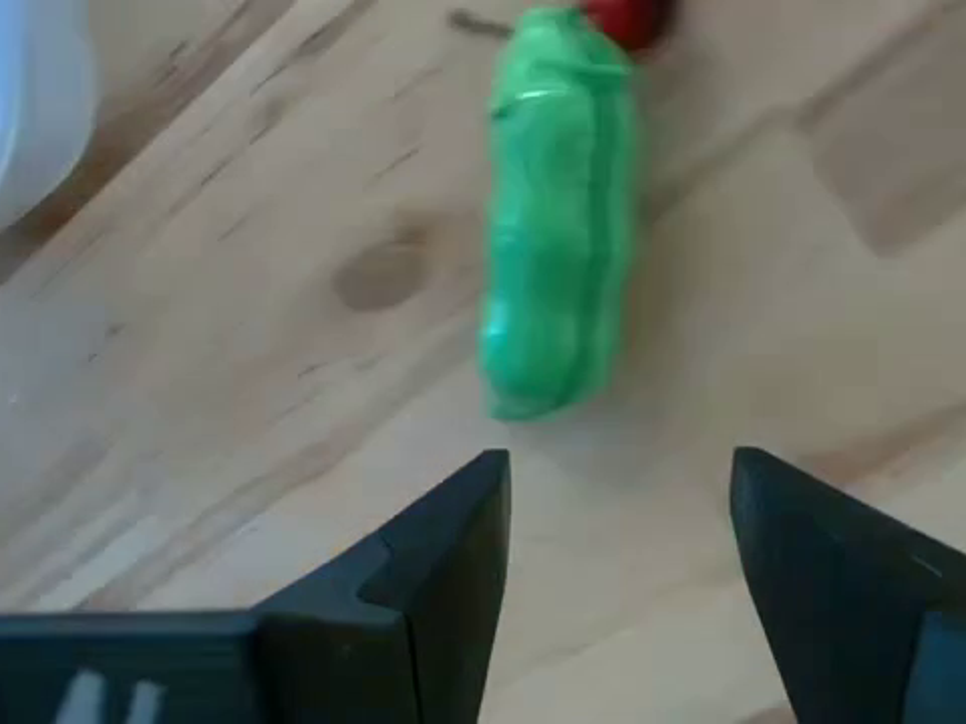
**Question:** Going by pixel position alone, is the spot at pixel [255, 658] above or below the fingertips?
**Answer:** In the picture, the spot at pixel [255, 658] is below the fingertips.

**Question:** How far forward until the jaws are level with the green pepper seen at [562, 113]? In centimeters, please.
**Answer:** Estimated 4.0 cm.

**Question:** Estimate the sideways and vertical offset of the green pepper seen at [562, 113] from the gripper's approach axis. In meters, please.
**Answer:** It's 0.010 m to the left and 0.057 m up in the gripper's frame.

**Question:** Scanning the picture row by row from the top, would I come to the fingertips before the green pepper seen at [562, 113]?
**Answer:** No.

